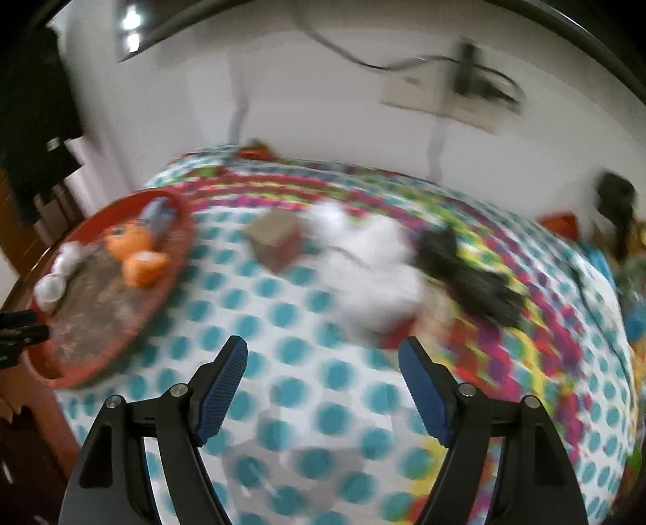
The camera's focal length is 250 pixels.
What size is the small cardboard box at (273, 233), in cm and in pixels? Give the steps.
True size ≈ 5.2 cm
Opposite edges: (260, 216), (294, 259)
Apparent size = √((294 - 260)² + (259 - 216)²) = 55 px
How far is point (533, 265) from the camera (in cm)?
23.3
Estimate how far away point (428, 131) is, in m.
0.292
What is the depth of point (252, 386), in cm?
16.6
